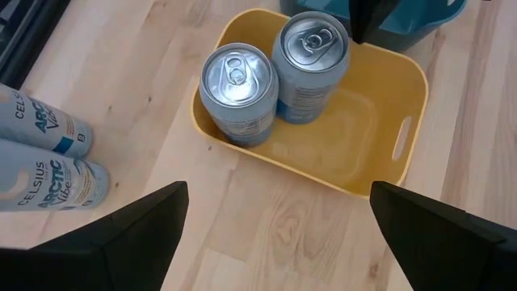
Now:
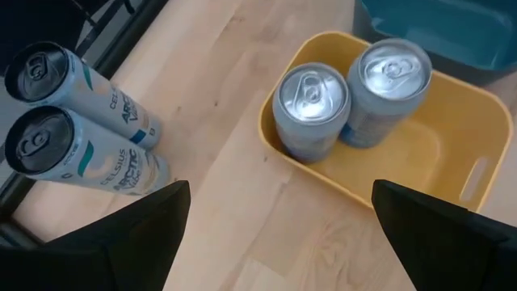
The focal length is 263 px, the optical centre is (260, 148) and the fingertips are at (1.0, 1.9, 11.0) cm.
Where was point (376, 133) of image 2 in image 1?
[311, 107]
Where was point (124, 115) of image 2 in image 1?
[39, 124]
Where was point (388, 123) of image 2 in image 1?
[319, 95]
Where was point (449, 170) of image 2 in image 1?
[382, 133]
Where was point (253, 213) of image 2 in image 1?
[204, 205]
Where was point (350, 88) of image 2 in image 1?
[274, 65]
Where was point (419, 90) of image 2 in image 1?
[340, 59]
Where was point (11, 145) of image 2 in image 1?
out of view
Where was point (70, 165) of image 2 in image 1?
out of view
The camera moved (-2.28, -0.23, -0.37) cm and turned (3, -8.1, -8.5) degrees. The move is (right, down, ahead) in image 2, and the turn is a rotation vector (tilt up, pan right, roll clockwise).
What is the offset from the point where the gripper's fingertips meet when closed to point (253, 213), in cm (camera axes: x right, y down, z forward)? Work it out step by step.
Match in image 1: (204, 205)
Lens distortion: small
With the camera's turn undone = (204, 205) rotated by (-3, 8.1, 8.5) degrees = (233, 212)
Shift in x = 233 - 253 = -20 px
Pixels from centre = 233 - 260 = -27 px
Depth = (focal length * move right - pixels from centre * move ahead) / shift = (263 * (-2.28) - (-27) * (-0.37)) / (-20) = (-599.64 - 9.99) / (-20) = -609.63 / (-20) = 30.5 cm
Right of the camera = (x - centre x) * depth / focal length = (253 - 260) * 30.5 / 263 = -0.8 cm
Down from the camera = (y - centre y) * depth / focal length = (213 - 148) * 30.5 / 263 = 7.5 cm
Offset = (right, down, depth) - fingertips = (-0.8, 7.5, 30.5) - (1.0, 1.9, 11.0) = (-1.8, 5.6, 19.5) cm
Would closing now pinch that exact spot? no
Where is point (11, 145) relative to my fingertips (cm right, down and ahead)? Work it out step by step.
Match in image 1: out of view, so can't triangulate
Depth by eye ~ 19.0 cm
Right of the camera ~ -18.3 cm
Down from the camera ~ -0.2 cm
Offset = (right, down, depth) - fingertips = (-18.3, -0.2, 19.0) - (1.0, 1.9, 11.0) = (-19.3, -2.1, 8.0) cm
Would closing now pinch that exact spot? no
